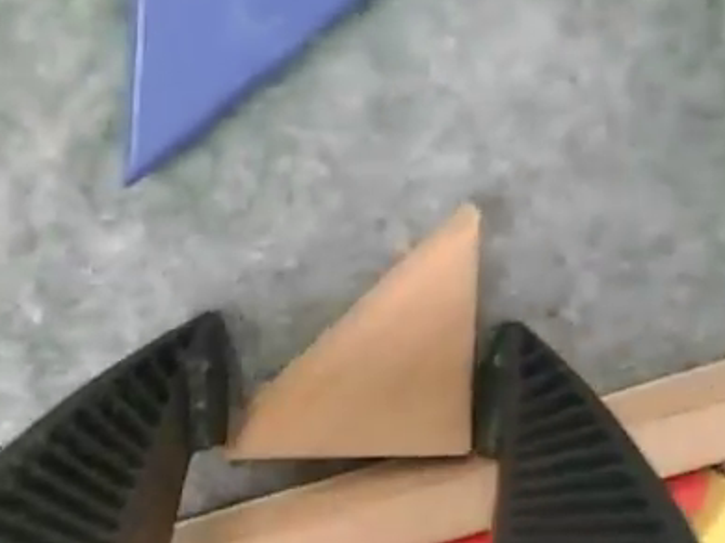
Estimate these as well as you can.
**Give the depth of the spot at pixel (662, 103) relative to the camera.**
About 11.2 cm

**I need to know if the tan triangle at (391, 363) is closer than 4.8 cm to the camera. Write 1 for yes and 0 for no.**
0

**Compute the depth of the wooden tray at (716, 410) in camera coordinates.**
About 11.9 cm

